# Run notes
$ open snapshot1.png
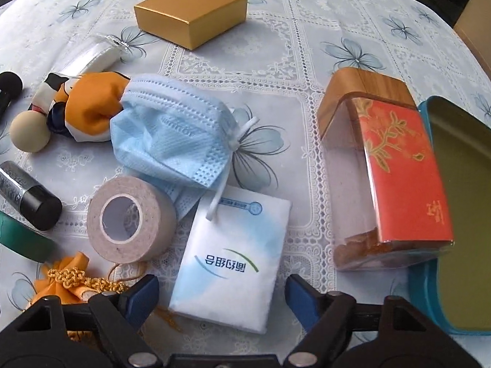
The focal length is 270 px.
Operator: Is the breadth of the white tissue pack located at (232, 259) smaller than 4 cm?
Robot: No.
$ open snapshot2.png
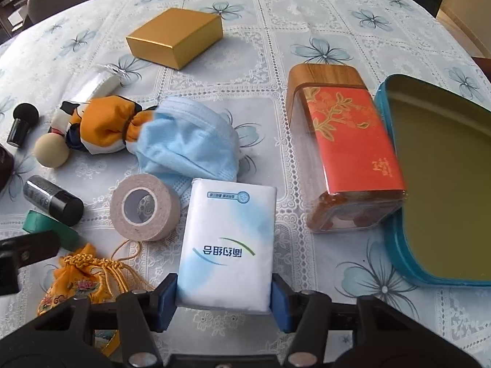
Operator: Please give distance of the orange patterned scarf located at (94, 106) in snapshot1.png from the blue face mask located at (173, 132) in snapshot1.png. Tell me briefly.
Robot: 7.9 cm or so.
